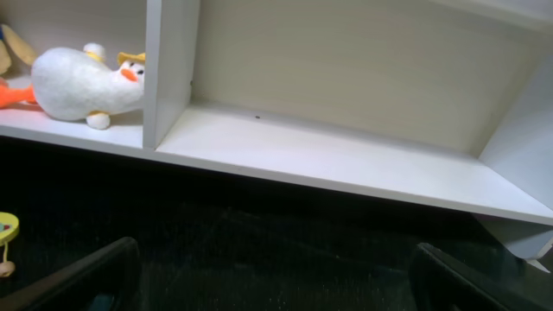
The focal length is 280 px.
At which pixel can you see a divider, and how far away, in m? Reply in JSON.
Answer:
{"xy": [168, 70], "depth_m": 0.291}

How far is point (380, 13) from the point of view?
1.394ft

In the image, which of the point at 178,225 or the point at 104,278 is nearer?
the point at 104,278

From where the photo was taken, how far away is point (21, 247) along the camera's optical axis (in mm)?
266

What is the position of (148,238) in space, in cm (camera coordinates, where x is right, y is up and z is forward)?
(-13.9, -8.7, 30.8)

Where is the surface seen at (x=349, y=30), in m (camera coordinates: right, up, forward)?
(0.115, 0.197, 0.434)

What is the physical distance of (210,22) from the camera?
414 mm

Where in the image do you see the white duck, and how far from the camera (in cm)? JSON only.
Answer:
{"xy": [82, 85], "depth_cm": 28.0}

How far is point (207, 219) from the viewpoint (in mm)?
354

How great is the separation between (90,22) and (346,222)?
1.498ft

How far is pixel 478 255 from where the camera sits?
40.5 cm

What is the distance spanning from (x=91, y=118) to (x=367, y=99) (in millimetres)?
409

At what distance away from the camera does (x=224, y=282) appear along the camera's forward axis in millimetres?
279

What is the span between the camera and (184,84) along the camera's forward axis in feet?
1.267

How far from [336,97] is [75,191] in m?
0.405

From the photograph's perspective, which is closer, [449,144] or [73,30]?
[73,30]

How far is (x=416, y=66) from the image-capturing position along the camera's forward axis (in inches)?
18.40

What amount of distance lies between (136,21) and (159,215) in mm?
271
